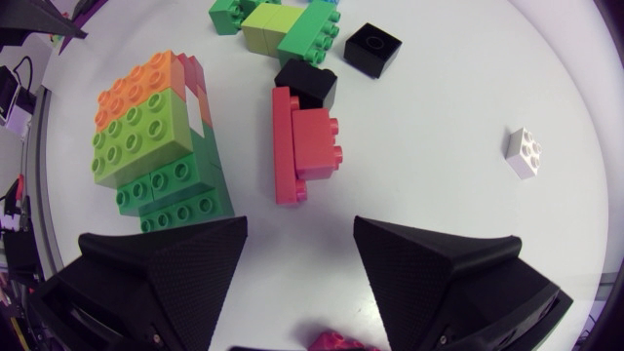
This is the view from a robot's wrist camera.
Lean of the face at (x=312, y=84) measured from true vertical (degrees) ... 87°
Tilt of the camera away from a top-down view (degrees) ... 11°
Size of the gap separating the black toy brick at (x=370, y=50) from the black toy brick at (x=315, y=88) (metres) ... 0.034m
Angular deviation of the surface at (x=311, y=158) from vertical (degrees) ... 89°
